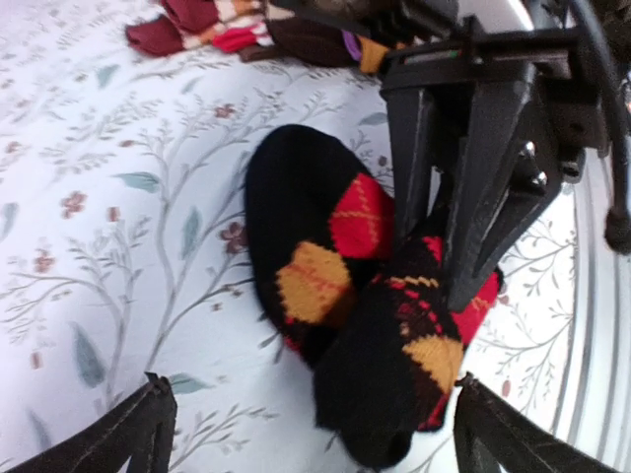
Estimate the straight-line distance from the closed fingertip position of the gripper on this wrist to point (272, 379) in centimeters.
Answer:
3.5

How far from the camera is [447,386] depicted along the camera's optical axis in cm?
8.6

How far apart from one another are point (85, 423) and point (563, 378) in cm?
22.9

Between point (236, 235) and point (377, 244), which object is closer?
point (377, 244)

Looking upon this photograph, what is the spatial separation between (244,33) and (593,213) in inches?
11.49

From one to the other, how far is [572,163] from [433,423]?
0.112 m

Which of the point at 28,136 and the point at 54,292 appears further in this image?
the point at 28,136

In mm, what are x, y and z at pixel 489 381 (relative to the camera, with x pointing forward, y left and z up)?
(130, -82, -69)

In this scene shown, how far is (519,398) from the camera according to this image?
4.97 inches

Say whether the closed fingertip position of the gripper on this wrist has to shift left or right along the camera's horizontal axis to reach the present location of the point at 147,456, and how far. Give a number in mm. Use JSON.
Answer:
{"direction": "left", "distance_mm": 49}

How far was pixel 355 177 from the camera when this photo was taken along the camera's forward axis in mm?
136

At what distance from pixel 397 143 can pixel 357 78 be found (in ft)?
0.407

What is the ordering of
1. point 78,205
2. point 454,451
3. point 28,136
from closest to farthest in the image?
point 454,451 → point 78,205 → point 28,136

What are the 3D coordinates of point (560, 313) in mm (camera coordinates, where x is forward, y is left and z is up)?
(150, -139, -46)

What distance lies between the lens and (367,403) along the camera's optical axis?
0.078 meters

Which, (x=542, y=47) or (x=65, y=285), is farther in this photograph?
(x=65, y=285)

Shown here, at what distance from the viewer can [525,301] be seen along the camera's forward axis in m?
0.152

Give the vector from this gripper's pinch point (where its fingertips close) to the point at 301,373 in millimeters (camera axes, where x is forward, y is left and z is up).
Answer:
(33, 5, -5)

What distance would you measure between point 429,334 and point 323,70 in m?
0.200

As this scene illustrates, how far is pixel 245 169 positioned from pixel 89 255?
0.092 metres

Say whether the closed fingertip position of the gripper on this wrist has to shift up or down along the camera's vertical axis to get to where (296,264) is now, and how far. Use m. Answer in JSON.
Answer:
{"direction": "up", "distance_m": 0.040}

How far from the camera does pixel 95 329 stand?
0.123 m

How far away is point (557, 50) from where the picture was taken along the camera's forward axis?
0.262 feet

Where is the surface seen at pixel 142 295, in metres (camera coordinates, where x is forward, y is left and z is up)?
(0.134, 0.075, -0.028)

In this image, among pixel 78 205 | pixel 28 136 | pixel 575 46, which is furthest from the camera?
pixel 28 136

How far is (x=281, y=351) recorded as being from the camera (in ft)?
0.428

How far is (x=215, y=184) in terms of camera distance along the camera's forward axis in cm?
16.6
